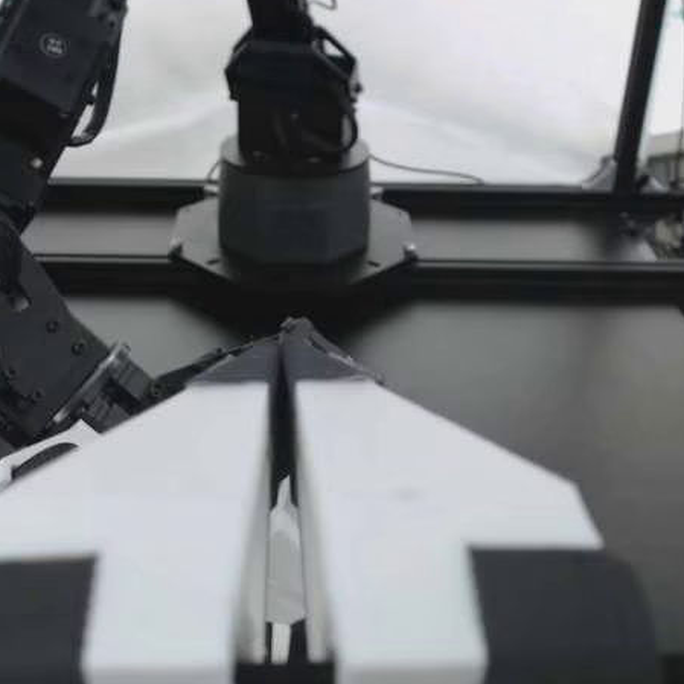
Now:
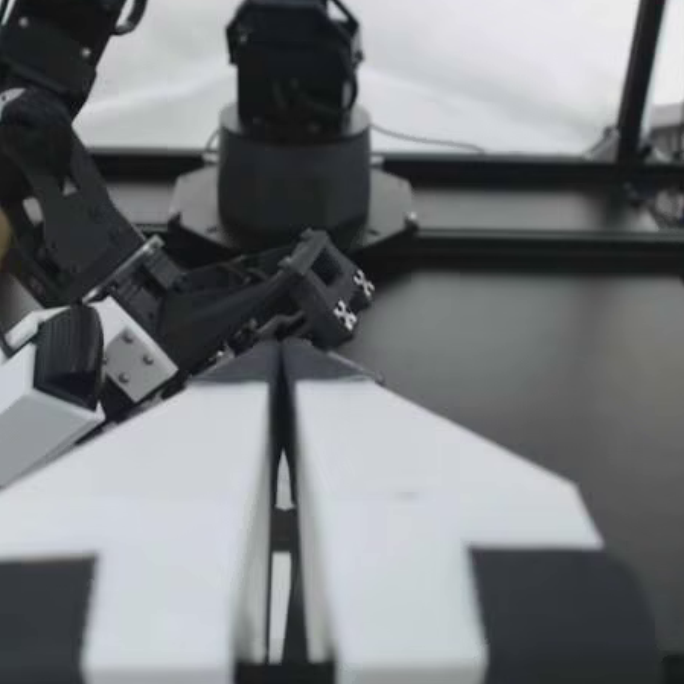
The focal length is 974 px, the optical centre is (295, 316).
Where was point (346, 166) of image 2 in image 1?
[345, 198]
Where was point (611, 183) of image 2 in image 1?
[608, 213]
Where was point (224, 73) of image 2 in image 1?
[226, 105]
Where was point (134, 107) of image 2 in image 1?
[136, 138]
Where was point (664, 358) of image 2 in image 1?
[662, 389]
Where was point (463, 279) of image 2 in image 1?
[462, 309]
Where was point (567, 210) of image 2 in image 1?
[564, 240]
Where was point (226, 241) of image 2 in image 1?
[227, 273]
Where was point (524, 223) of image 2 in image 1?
[523, 253]
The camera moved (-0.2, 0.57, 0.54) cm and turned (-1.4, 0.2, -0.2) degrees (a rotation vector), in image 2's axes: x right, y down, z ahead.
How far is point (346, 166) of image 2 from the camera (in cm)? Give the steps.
In image 1: (345, 198)
Lens distortion: small
Corrected for the turn = (345, 198) rotated by (1.4, -0.2, 0.2) degrees = (342, 174)
Shift in y = 174 - 166 = 8 px, too small to triangulate
Depth by eye: about 73.6 cm
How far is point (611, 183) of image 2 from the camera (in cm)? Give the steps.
In image 1: (608, 213)
Lens distortion: small
Corrected for the turn = (608, 213) rotated by (1.4, -0.2, 0.2) degrees = (606, 190)
Shift in y = 190 - 183 = 7 px, too small to triangulate
Depth by eye: about 88.1 cm
